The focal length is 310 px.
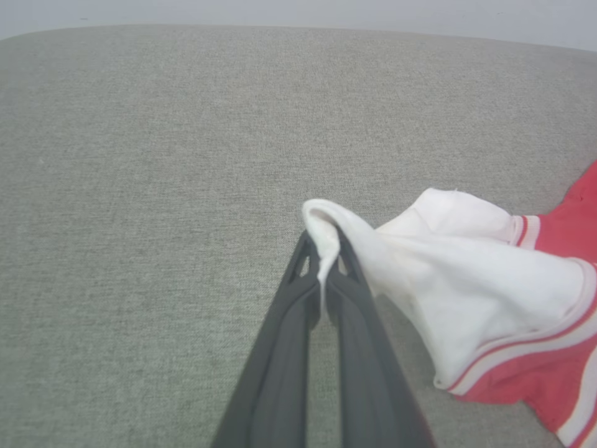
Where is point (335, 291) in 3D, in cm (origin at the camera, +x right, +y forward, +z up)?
(0.9, 7.4, -1.6)

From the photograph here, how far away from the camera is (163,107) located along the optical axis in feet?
0.80

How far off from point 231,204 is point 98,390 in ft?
0.35

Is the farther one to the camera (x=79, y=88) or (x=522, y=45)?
(x=522, y=45)

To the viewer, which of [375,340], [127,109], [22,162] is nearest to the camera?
[375,340]

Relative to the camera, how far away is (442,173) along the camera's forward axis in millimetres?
201

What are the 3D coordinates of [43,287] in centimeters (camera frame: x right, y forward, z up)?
(-12.8, 16.4, -3.2)

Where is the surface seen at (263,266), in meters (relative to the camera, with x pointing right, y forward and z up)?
(-0.019, 0.167, -0.022)

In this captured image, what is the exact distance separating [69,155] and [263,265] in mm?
158

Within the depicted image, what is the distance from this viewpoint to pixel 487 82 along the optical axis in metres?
0.27

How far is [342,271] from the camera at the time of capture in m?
0.08

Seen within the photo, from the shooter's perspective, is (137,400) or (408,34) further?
(408,34)

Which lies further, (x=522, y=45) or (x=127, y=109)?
(x=522, y=45)

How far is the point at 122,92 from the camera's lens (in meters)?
0.26

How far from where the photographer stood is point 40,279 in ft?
0.55

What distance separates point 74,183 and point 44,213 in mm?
24

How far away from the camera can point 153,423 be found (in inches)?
5.28

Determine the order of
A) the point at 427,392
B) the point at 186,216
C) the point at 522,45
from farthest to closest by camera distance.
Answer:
the point at 522,45
the point at 186,216
the point at 427,392

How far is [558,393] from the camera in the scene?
0.13 meters

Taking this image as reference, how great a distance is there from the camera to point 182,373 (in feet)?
0.47

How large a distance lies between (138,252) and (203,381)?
0.250ft

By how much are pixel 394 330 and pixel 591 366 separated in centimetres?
9.9

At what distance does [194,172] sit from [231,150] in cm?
2.9
